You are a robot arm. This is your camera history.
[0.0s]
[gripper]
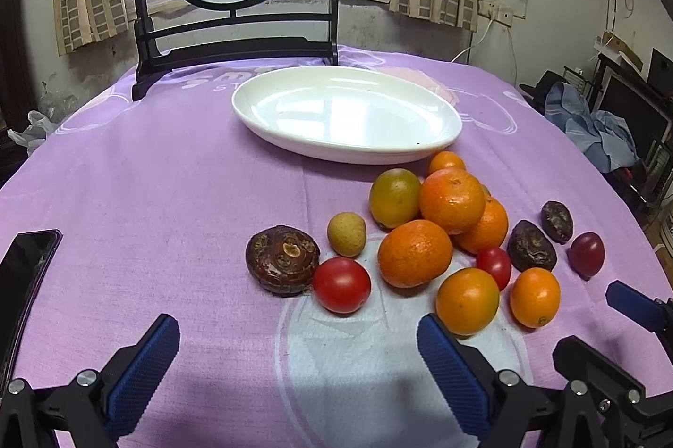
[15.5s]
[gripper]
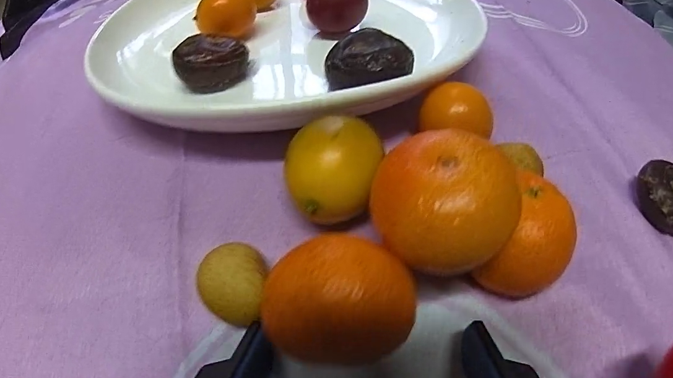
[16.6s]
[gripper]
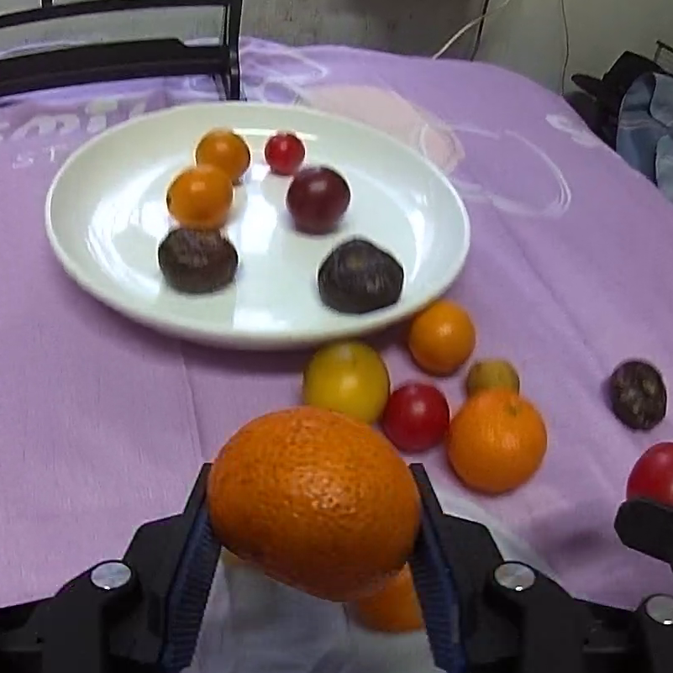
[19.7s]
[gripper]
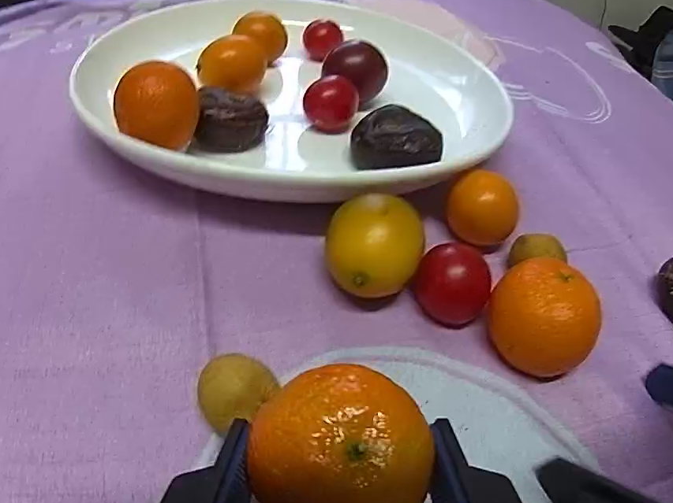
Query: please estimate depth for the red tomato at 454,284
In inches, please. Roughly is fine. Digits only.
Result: 7
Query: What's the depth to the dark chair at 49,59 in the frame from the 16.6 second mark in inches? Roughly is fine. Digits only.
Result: 15
